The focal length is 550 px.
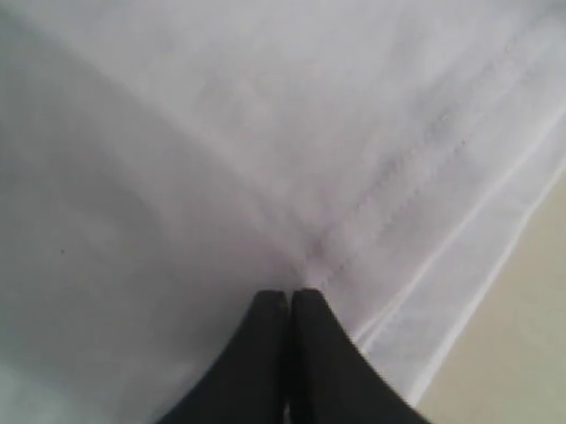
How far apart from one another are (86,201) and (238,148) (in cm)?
3.7

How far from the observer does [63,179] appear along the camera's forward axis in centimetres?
12.8

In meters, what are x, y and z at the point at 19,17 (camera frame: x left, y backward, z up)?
(0.063, -0.130, 0.047)

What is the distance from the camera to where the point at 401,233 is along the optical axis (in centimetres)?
13.6

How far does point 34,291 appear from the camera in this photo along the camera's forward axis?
0.408 feet

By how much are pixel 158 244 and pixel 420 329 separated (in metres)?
0.065

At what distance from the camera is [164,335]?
0.128m

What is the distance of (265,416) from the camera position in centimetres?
7.3

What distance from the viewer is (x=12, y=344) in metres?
0.123

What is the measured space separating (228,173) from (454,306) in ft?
0.205

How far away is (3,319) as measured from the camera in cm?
12.3

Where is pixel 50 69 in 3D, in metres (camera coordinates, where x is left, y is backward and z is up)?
(0.055, -0.130, 0.034)

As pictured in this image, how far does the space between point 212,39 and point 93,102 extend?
0.109 ft

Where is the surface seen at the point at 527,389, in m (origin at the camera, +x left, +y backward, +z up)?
(-0.056, -0.129, -0.040)

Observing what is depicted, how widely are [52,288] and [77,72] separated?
0.167ft

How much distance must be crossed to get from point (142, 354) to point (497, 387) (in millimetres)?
82

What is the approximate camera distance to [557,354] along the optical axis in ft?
0.423

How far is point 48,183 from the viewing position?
0.127 metres
